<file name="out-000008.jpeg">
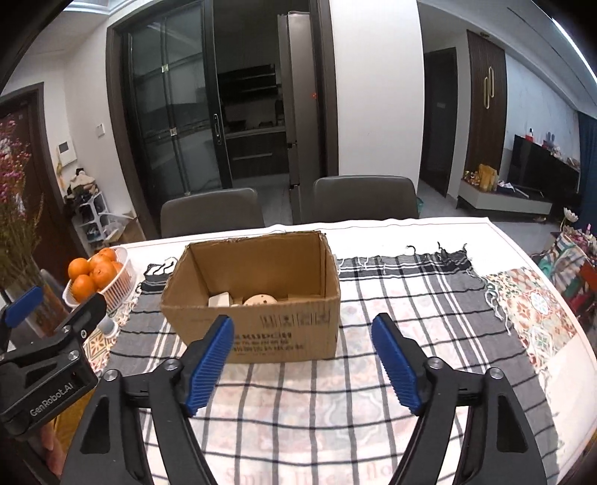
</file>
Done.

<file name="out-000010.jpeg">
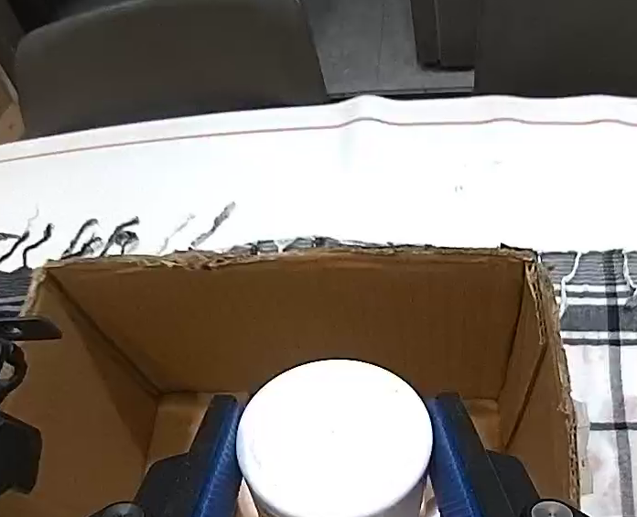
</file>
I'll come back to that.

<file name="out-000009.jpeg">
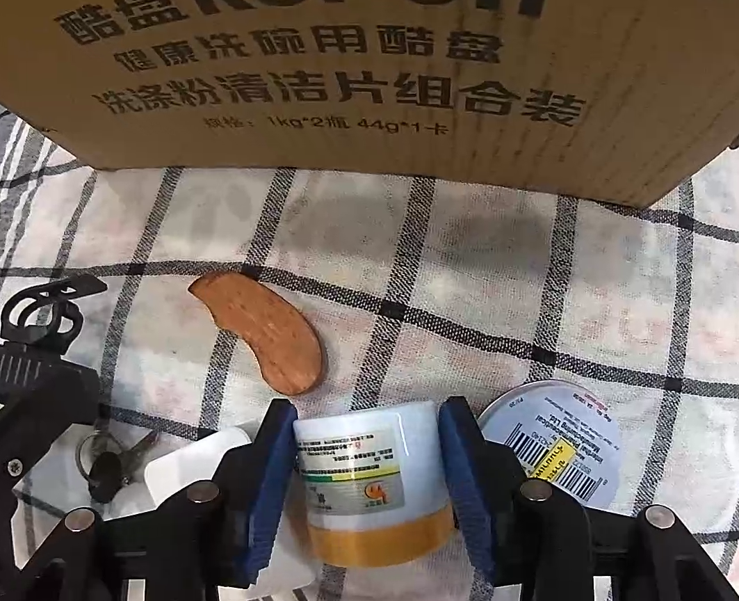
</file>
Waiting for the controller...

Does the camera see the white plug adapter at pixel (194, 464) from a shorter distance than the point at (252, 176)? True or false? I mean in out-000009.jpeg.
true

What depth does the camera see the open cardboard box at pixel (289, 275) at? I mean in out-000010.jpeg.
Somewhere near 24 cm.

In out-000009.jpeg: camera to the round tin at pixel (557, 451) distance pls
Its depth is about 11 cm.

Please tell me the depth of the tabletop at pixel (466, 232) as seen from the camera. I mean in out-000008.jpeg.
Around 61 cm.

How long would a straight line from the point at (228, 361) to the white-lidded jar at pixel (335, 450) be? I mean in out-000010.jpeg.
Just about 22 cm.

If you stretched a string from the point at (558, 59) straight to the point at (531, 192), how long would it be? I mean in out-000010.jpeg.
I get 18 cm.

